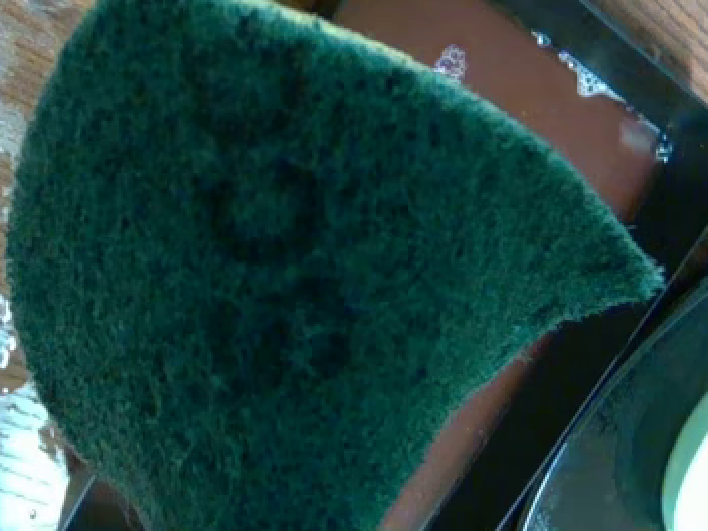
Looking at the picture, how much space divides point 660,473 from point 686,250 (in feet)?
0.578

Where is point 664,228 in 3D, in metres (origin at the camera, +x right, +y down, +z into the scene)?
(0.131, -0.016, 0.304)

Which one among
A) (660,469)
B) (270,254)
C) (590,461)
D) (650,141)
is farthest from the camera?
(660,469)

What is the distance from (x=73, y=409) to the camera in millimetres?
69

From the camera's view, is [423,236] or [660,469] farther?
[660,469]

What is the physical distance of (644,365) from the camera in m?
0.366

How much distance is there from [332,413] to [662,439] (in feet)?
1.262

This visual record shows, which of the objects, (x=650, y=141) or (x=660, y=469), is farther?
(x=660, y=469)

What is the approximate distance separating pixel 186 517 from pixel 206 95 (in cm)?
4.3

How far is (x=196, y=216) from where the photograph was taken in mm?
63

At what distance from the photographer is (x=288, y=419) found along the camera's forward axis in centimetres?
6.4

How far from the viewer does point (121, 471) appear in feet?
0.224

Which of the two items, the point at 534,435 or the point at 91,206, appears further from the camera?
the point at 534,435

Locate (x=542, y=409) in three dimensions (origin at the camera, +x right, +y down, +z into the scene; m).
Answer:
(0.084, 0.066, 0.314)

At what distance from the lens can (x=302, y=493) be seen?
0.064 m

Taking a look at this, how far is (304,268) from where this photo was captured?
0.207 feet

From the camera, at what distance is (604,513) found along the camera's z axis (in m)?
0.402

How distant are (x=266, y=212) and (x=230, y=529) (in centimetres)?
3.2

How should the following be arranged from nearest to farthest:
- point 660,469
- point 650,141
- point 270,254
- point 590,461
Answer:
point 270,254, point 650,141, point 590,461, point 660,469

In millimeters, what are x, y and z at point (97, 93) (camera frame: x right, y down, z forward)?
(-26, -18, 64)

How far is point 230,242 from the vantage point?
6.3 centimetres

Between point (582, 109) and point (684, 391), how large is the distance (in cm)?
18.9
